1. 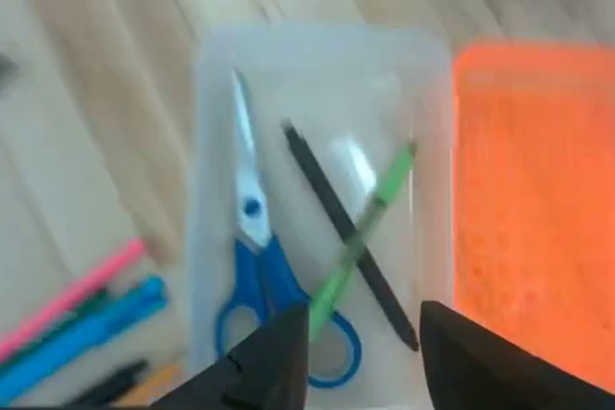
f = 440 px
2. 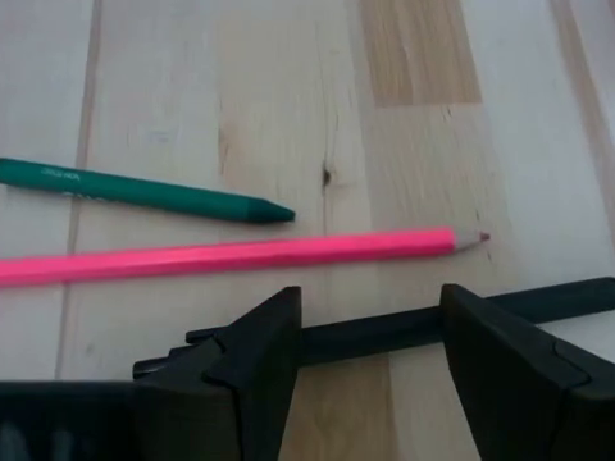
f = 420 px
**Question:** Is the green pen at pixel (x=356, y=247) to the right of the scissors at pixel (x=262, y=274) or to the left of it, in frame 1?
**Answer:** Right.

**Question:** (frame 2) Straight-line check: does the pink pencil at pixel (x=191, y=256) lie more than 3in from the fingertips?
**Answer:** No.

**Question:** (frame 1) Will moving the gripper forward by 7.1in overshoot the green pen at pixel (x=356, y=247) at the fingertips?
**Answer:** Yes.

